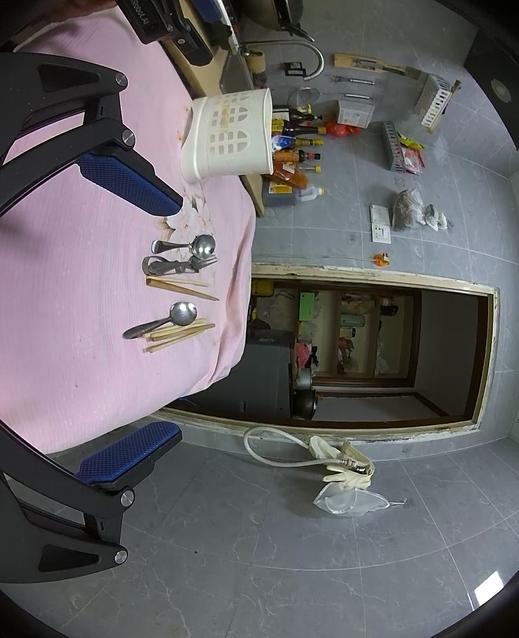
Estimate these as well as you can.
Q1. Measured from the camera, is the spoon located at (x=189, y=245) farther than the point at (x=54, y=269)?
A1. yes

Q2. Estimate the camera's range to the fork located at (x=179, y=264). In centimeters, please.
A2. 33.4 centimetres

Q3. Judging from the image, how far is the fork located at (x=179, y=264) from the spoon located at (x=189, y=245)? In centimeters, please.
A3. 5.2 centimetres

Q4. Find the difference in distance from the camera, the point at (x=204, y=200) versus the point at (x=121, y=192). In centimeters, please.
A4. 31.9 centimetres

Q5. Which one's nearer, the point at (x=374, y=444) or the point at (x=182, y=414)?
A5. the point at (x=374, y=444)

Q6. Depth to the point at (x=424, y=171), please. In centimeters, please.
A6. 83.2 centimetres

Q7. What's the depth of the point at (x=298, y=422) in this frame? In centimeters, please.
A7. 107.7 centimetres

